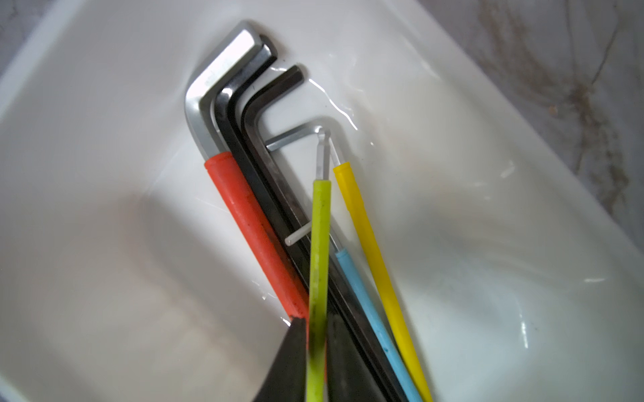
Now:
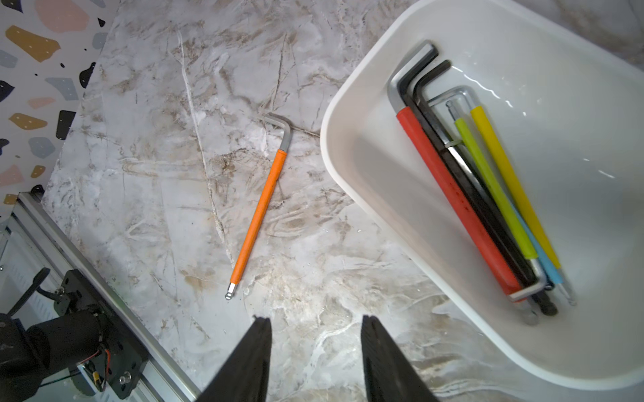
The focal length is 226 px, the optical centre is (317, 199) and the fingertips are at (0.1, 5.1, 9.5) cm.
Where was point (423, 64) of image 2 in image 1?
[254, 69]
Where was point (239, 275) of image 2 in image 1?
out of view
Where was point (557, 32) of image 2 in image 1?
[455, 62]
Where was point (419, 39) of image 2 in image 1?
[229, 17]
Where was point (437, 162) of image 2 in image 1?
[277, 263]
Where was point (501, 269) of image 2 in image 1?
out of view
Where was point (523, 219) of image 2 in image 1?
[394, 343]
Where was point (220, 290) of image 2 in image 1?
out of view
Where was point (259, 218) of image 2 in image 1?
out of view
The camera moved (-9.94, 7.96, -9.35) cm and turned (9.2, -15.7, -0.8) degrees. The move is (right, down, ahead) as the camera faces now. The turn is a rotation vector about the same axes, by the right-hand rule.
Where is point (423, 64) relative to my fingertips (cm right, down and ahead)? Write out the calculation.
Match in image 1: (254, 69)
Lens distortion: small
Without the rotation = (254, 69) rotated by (-9.2, 15.7, 0.8) degrees = (321, 117)
Shift in x = 321 - 423 = -102 px
Pixels from centre = 321 - 317 = 4 px
Depth = (focal length × move right - pixels from centre × move ahead) / shift = (226 × (-9.94) - 4 × (-9.35)) / (-102) = (-2246.44 - (-37.4)) / (-102) = -2209.04 / (-102) = 21.7 cm
Right of the camera ≈ 10.2 cm
Down from the camera ≈ -12.1 cm
Offset = (right, down, depth) - fingertips = (10.2, -12.1, 21.7) - (0.1, 5.1, 9.5) = (10.1, -17.2, 12.2) cm
Is that point where the fingertips would close? no
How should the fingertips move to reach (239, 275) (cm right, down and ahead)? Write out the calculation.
Match in image 1: out of view, so can't triangulate
Depth ≈ 26.9 cm
Right of the camera ≈ -9.2 cm
Down from the camera ≈ 8.4 cm
Offset = (right, down, depth) - fingertips = (-9.2, 8.4, 26.9) - (0.1, 5.1, 9.5) = (-9.3, 3.3, 17.4) cm
Is that point where the fingertips would close? no
